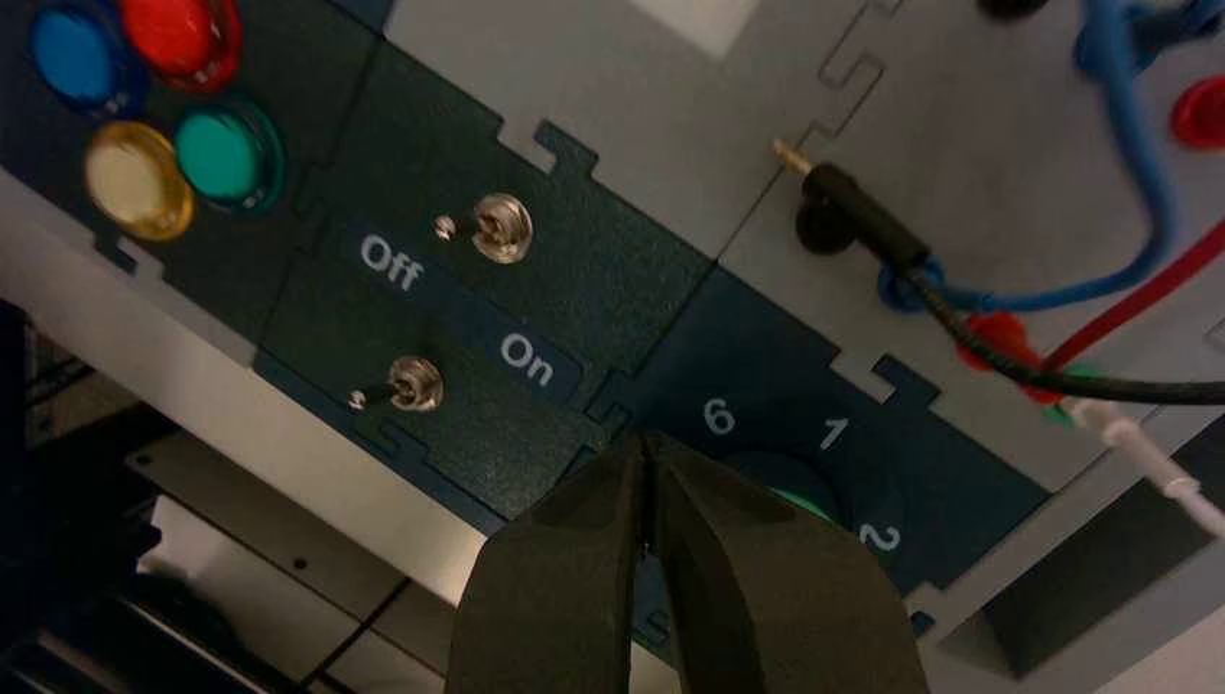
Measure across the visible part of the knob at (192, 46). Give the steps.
True span ≈ 2.6 cm
Opposite edges: (135, 46), (240, 46)
Span in the image = 240 − 135 = 105 px
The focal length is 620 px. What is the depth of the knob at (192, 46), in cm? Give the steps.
Depth = focal length × true span / span in the image = 620 × 2.6 / 105 = 15.4 cm
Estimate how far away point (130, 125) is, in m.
0.170
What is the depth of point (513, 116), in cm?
14.8
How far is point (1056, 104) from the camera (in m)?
0.123
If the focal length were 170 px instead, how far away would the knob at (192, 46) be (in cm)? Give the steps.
Depth = focal length × true span / span in the image = 170 × 2.6 / 105 = 4.2 cm
